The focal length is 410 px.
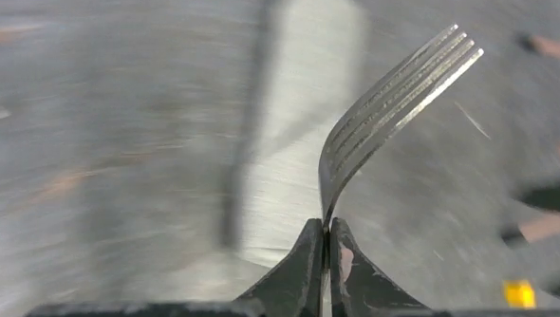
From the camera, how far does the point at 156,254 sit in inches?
12.28

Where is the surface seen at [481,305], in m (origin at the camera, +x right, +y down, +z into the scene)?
(0.258, 0.188, 0.488)

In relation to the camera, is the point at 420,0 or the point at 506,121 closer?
the point at 420,0

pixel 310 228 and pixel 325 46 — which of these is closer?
pixel 310 228

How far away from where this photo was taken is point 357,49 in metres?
0.43

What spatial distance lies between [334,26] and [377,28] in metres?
0.09

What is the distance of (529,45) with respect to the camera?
1.987ft

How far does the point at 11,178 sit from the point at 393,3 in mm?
400

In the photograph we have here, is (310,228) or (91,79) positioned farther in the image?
(91,79)

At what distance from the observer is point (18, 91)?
0.28 metres

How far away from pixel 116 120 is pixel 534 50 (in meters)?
0.62

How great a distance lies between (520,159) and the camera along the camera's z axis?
565 mm

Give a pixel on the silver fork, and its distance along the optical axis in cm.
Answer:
(401, 98), 11.3 cm

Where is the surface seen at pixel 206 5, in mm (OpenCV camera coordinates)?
(-59, -127, 355)

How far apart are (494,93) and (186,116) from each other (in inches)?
17.08

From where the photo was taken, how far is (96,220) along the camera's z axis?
0.30 meters

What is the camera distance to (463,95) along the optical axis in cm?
51.3

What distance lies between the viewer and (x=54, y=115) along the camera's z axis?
11.54 inches
